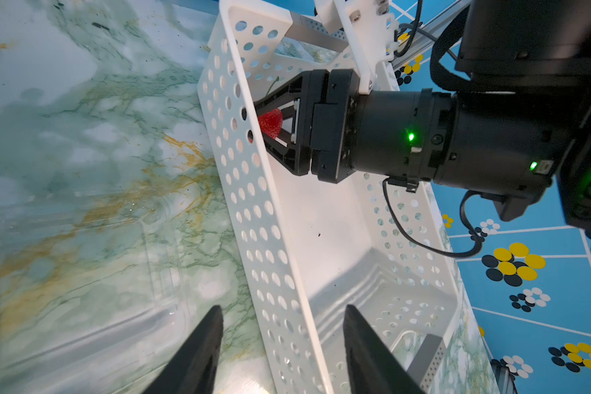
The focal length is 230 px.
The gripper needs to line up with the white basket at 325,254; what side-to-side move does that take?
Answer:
From here, 5.3 centimeters to the right.
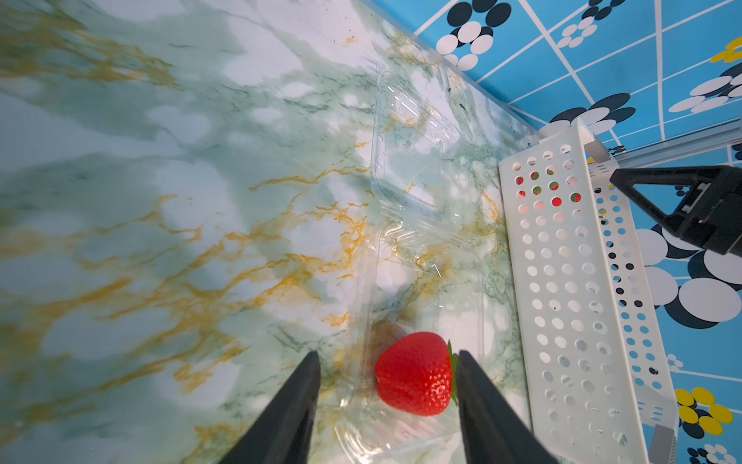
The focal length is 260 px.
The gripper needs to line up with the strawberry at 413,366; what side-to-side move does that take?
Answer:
From here, 1.6 centimeters to the right.
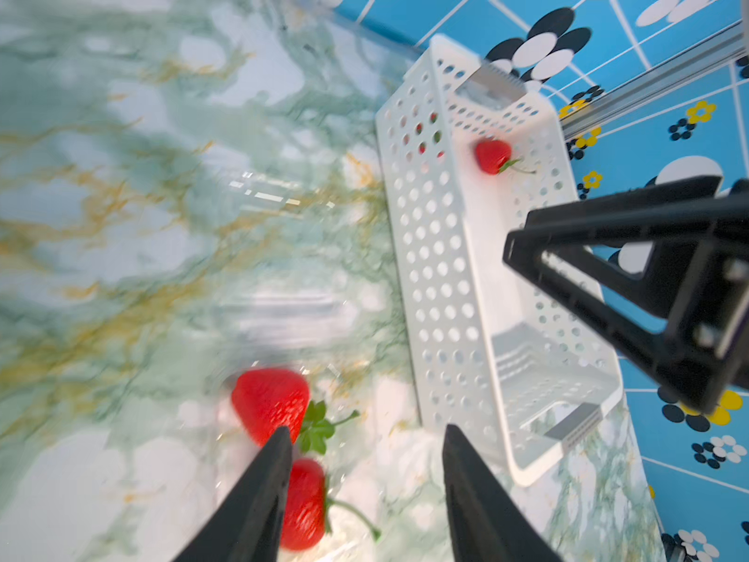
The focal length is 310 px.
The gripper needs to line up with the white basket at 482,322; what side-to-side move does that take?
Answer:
From here, 7.7 centimeters to the right.
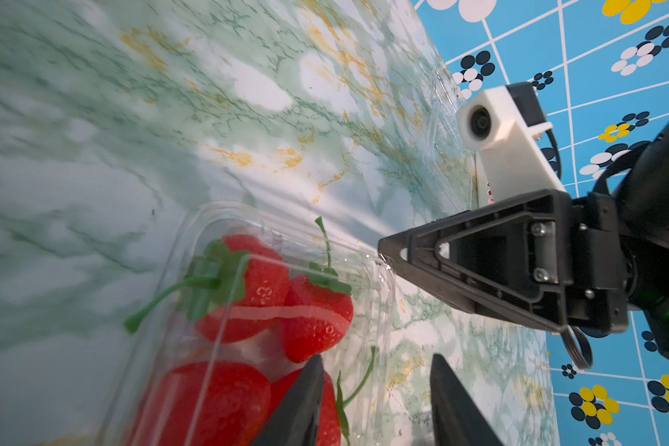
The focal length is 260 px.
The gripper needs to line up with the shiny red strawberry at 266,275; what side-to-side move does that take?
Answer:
From here, 5.0 centimeters to the left.
